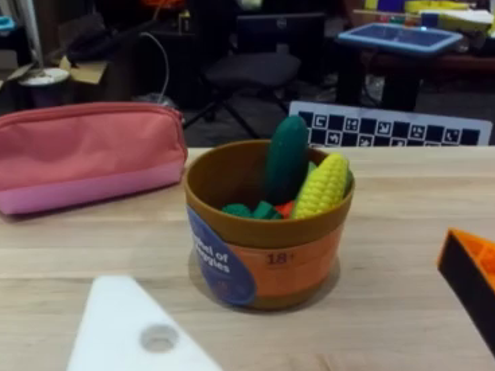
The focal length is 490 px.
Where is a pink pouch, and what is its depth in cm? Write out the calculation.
Pixel: (77, 155)
Opposite edges: (69, 105), (87, 203)
Apparent size = sqrt((87 - 69)^2 + (203 - 105)^2) = 100 px
Physical size ≈ 10.9 cm
Depth = focal length * physical size / apparent size = 490 * 10.9 / 100 = 53.4 cm
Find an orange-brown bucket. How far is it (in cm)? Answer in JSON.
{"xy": [262, 235], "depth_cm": 35.6}
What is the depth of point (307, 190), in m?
0.385
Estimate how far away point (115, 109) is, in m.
0.552
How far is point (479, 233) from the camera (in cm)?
50.4
